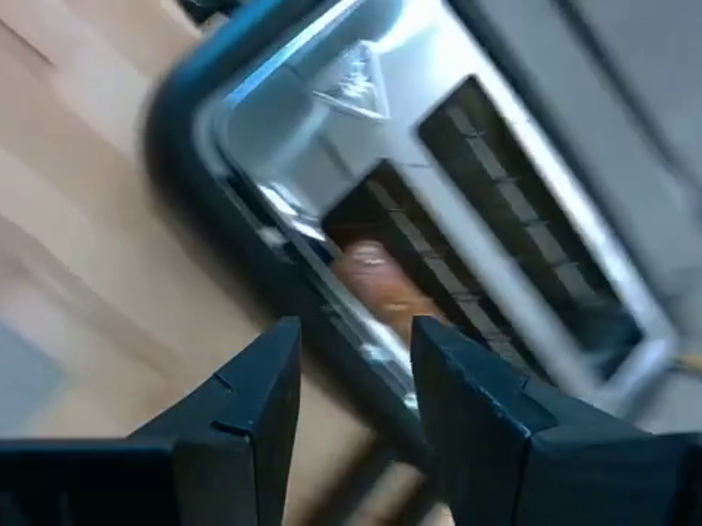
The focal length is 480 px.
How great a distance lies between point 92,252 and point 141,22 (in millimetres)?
153

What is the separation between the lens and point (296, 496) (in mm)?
356

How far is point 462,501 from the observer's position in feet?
0.268

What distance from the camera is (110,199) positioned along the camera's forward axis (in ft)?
0.984

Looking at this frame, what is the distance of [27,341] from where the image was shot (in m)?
0.285

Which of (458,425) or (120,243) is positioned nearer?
(458,425)

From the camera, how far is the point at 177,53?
1.020 feet

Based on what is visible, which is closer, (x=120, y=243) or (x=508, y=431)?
(x=508, y=431)

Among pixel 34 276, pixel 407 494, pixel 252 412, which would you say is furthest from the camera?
pixel 407 494

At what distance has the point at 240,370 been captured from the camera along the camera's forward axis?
76 millimetres

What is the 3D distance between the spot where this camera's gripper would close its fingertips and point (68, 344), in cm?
26.4

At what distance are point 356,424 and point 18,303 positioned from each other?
0.250m

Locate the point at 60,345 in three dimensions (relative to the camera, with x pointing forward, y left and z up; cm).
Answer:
(29.2, 18.6, -5.3)

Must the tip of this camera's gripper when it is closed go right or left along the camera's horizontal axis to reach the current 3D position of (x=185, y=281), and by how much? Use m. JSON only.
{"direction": "left", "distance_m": 0.117}

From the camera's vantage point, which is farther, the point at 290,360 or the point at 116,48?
the point at 116,48

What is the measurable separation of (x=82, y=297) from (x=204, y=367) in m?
0.092

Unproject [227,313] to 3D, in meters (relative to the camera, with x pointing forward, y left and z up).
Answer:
(0.331, 0.087, -0.036)

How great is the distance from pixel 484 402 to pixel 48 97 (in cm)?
32.2

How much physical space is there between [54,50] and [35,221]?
107mm

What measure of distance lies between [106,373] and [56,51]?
0.207 m

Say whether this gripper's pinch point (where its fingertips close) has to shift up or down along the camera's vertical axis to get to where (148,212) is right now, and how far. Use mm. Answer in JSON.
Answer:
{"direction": "up", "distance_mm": 53}

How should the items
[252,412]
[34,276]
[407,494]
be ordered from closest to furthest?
[252,412]
[34,276]
[407,494]

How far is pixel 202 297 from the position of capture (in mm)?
324

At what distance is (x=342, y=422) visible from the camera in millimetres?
367

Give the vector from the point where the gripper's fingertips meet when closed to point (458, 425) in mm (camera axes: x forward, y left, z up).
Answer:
(-27, -15, -9)

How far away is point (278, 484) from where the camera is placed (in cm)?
7.6

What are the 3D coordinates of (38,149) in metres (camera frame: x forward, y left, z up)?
(0.283, 0.194, 0.071)
